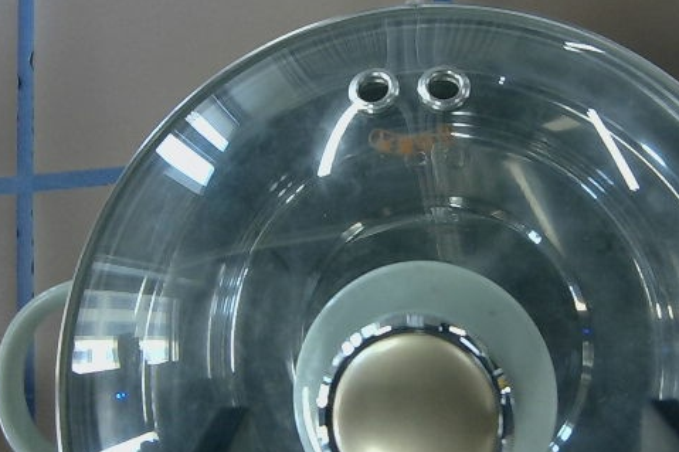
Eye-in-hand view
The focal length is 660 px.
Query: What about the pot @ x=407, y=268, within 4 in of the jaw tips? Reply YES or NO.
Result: YES
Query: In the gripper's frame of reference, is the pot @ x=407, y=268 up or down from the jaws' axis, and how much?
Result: up: 1.4 in
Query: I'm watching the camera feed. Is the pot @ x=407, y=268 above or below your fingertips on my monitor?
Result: above
